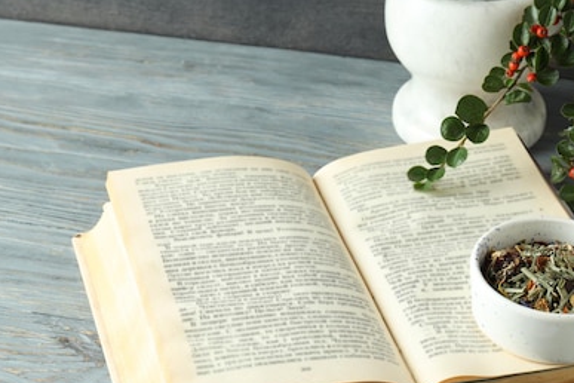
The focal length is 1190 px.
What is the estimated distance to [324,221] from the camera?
1.00 meters

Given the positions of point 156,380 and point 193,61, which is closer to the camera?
point 156,380

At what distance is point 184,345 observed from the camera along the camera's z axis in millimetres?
850

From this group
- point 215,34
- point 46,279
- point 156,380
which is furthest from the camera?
point 215,34

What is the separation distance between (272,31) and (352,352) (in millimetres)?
627

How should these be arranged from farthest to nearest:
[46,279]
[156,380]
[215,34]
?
1. [215,34]
2. [46,279]
3. [156,380]

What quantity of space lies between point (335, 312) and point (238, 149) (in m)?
0.35

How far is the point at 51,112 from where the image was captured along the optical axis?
49.5 inches

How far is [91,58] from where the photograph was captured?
1.37 meters

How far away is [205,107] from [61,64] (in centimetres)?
19

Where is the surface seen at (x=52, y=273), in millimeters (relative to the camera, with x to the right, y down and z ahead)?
(-202, 71, 1018)

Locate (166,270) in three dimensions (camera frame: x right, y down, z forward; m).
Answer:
(-0.09, 0.06, 0.92)

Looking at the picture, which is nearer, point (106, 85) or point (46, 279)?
point (46, 279)

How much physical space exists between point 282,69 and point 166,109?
160 millimetres

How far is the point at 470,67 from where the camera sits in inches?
43.7

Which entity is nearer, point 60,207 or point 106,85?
point 60,207

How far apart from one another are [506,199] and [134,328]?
34 centimetres

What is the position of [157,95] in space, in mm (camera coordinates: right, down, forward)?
(-141, -104, 1296)

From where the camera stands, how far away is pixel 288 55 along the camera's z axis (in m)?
1.39

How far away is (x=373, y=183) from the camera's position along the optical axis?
1.05m

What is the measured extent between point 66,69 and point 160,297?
522 mm

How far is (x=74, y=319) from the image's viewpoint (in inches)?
38.0

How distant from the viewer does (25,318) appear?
962 mm
